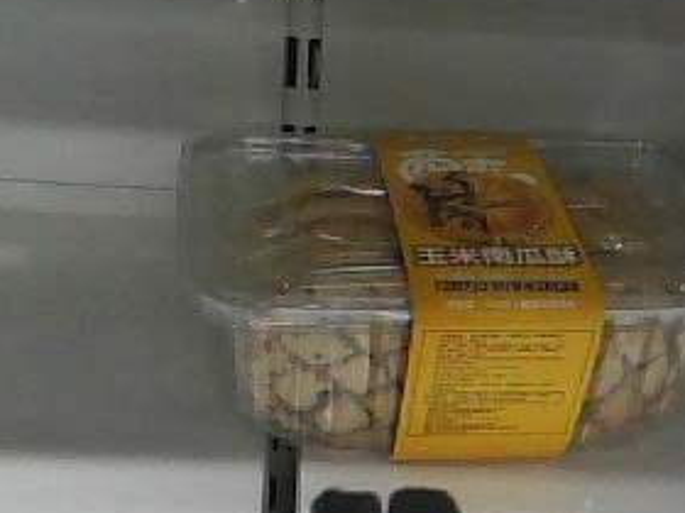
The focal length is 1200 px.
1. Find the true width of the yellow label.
7.2 centimetres.
